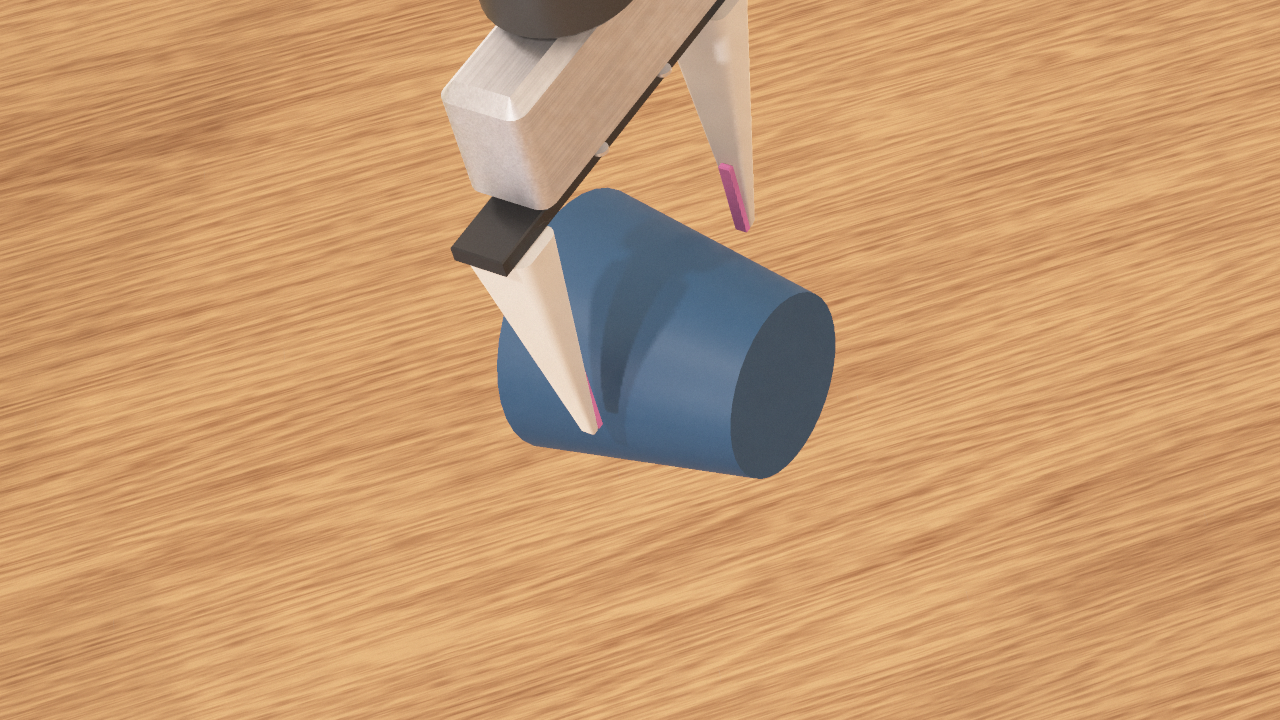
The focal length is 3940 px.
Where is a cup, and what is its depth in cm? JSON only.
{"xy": [675, 347], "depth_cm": 117.0}
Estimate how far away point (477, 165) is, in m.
1.10
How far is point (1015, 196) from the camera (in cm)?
250.1
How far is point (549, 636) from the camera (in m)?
2.28
